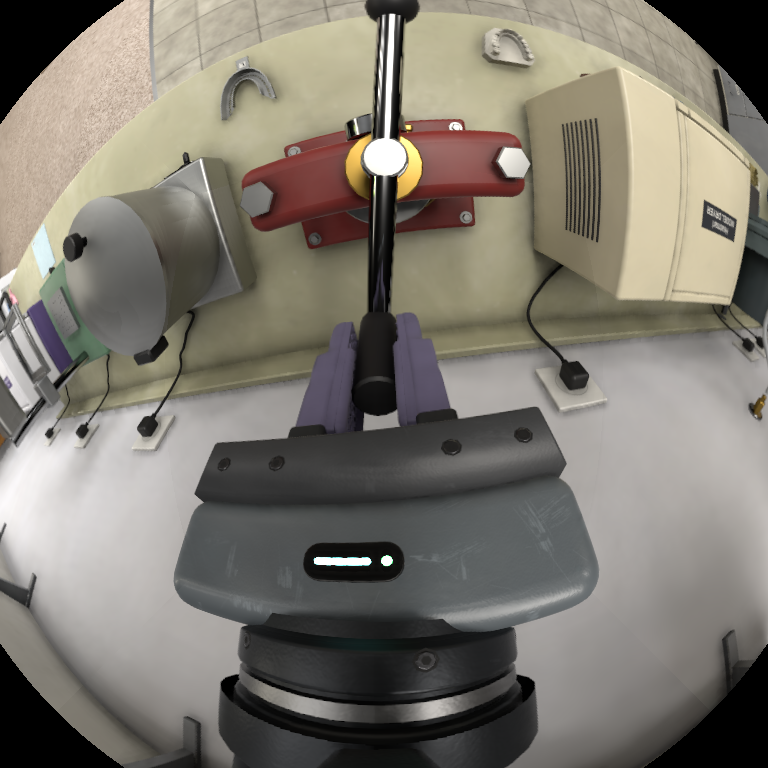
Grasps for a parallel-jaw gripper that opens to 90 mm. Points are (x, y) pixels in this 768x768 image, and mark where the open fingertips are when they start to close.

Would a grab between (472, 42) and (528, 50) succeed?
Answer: Yes

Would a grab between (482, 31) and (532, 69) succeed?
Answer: Yes

